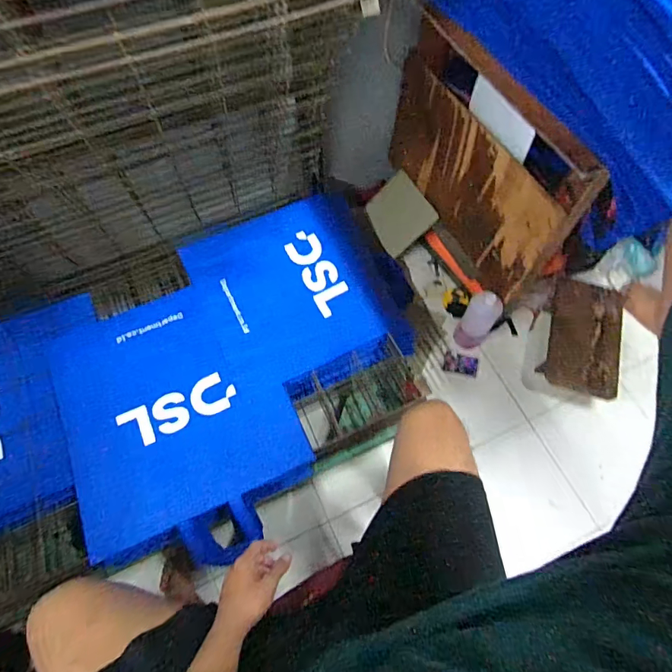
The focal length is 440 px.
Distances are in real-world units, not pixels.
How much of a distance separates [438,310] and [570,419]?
471mm

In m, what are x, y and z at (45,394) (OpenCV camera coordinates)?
(-0.688, 0.138, 1.038)

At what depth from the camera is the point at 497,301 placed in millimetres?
1093

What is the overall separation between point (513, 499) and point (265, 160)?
3.554 ft

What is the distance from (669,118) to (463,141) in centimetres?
64.0

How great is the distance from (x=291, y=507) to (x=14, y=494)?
0.634m

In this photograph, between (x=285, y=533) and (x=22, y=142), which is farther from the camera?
(x=285, y=533)

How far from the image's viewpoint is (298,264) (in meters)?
1.111

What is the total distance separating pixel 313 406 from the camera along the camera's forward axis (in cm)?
123.1

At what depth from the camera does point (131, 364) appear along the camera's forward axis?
1.011 meters

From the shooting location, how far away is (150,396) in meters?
0.972

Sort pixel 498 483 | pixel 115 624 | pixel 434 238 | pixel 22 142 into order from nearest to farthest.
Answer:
pixel 115 624 < pixel 22 142 < pixel 498 483 < pixel 434 238

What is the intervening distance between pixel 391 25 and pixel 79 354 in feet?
3.560

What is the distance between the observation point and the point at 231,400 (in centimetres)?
97.4

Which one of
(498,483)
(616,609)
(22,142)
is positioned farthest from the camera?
(498,483)

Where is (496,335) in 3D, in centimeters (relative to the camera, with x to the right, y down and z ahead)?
(49.2, -0.1, 134.9)

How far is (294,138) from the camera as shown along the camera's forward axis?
40.91 inches

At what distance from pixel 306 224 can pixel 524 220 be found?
1.718 ft

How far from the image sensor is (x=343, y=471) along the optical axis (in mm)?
1176

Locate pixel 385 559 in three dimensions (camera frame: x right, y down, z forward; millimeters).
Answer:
(74, 332, 652)

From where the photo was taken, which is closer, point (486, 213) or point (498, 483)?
point (486, 213)

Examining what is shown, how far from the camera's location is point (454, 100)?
3.306 ft

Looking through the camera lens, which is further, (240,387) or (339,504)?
(339,504)
